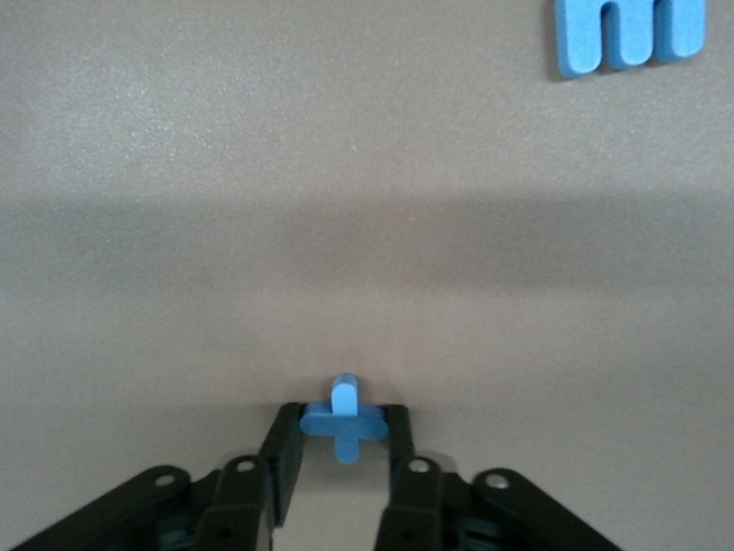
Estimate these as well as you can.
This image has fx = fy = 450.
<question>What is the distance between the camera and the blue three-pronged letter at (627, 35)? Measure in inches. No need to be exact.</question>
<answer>5</answer>
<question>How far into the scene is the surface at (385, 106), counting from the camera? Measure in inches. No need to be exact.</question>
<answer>5</answer>
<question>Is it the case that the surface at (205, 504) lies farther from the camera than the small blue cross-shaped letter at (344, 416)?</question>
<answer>No</answer>
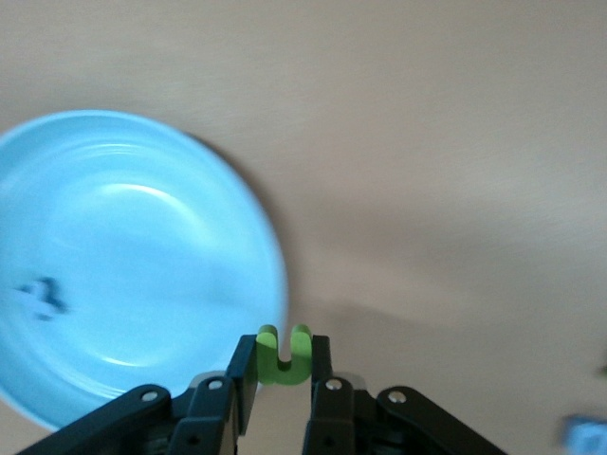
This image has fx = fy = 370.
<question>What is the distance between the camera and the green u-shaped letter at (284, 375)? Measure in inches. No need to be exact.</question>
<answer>6</answer>
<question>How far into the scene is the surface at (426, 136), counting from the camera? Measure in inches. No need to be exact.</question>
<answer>8</answer>
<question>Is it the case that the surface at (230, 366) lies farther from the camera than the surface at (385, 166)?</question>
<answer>No</answer>
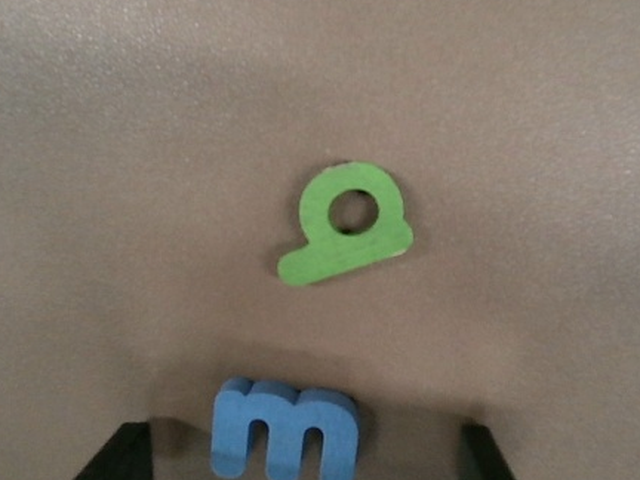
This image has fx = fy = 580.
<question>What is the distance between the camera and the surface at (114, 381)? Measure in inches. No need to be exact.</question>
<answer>6</answer>
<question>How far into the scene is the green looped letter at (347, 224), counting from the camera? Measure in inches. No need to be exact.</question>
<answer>5</answer>
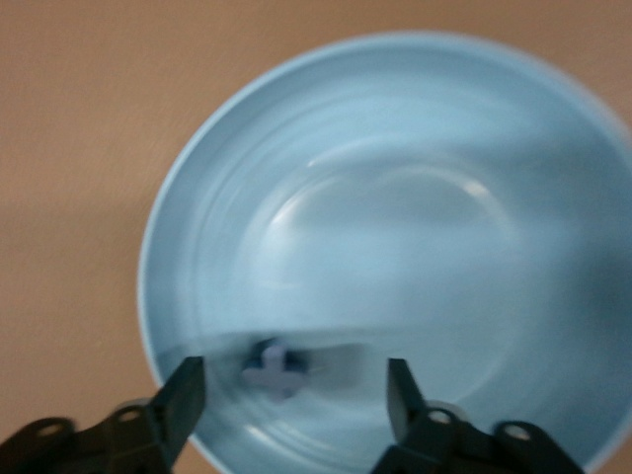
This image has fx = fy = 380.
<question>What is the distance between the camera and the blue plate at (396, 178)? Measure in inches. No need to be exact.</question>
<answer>6</answer>
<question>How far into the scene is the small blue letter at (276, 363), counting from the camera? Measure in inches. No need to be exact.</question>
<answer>7</answer>
